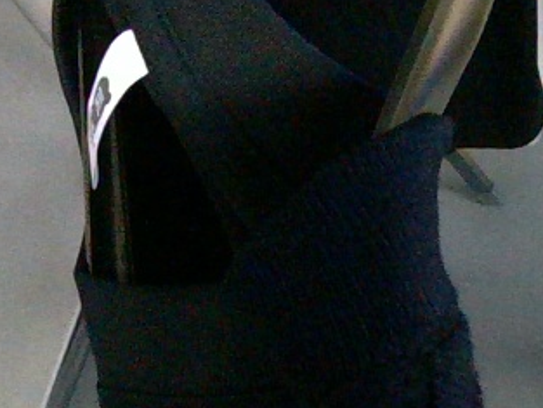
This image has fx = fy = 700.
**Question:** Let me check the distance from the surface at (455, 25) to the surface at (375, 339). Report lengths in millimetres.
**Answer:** Roughly 43 mm.

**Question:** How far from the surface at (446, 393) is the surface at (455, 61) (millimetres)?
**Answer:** Roughly 42 mm.

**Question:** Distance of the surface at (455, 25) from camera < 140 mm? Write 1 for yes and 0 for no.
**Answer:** 1

